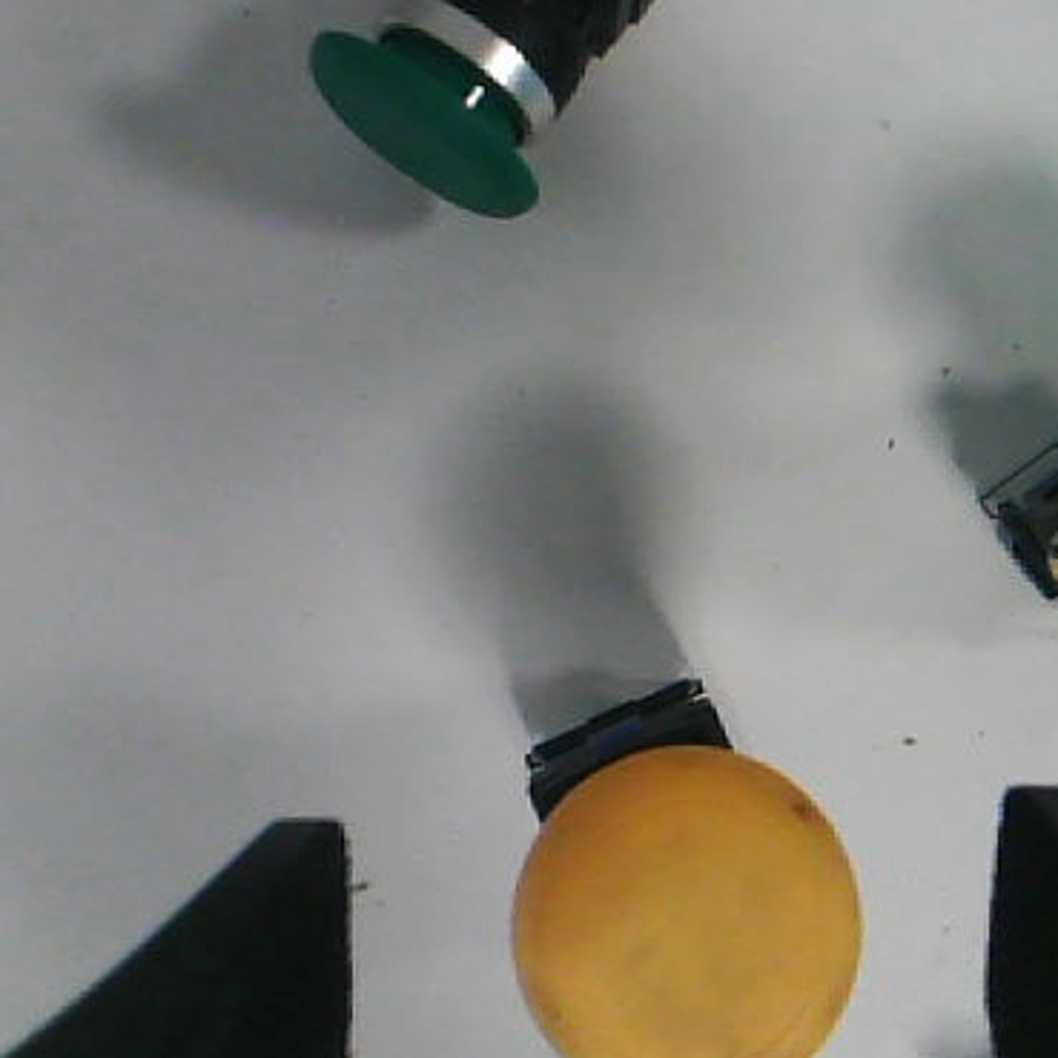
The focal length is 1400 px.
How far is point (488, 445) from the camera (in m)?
0.232
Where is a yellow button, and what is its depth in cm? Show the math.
Position in the image: (689, 927)
Opposite edges: (523, 873), (852, 982)
Apparent size = sqrt((852 - 523)**2 + (982 - 873)**2) = 347 px
True size ~ 3.8 cm
Distance = focal length * true size / apparent size = 1400 * 3.8 / 347 = 15.3 cm
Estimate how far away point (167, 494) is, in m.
0.230
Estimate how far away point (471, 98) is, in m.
0.196
